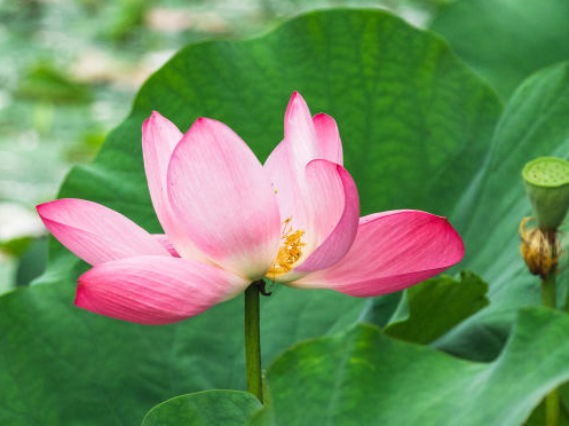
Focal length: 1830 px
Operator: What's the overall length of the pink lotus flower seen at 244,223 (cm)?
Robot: 19.5cm
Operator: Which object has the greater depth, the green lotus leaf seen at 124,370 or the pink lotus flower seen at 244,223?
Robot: the green lotus leaf
